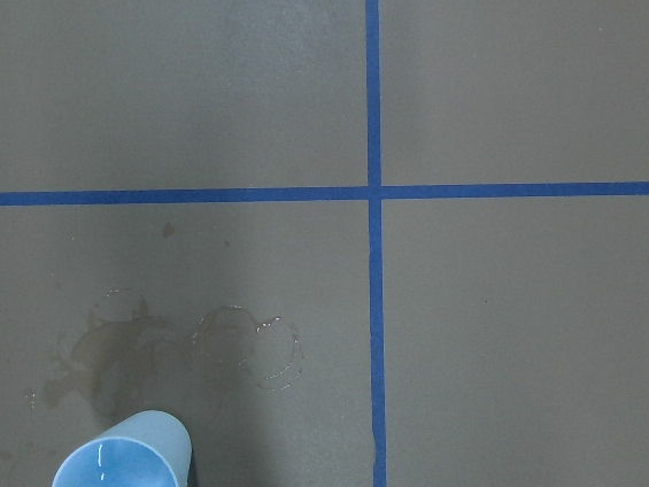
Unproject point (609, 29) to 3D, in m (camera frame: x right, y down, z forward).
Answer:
(0.219, -0.165, 0.407)

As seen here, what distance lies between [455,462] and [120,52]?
1.307 ft

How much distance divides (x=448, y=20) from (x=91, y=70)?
0.894ft

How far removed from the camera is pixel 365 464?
402 millimetres

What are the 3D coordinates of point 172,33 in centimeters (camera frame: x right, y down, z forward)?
(-11.4, -15.8, 39.2)

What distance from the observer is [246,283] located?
397mm

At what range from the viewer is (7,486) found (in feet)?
1.279

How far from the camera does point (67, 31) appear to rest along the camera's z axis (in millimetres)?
389

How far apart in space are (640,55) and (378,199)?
23.1 centimetres

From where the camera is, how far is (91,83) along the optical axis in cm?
39.0

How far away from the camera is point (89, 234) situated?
1.283 feet

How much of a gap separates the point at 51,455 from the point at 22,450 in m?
0.021

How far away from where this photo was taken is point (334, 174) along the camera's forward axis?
39.9 centimetres

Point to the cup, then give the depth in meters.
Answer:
(122,473), 0.377 meters

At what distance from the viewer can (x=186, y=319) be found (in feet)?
1.296
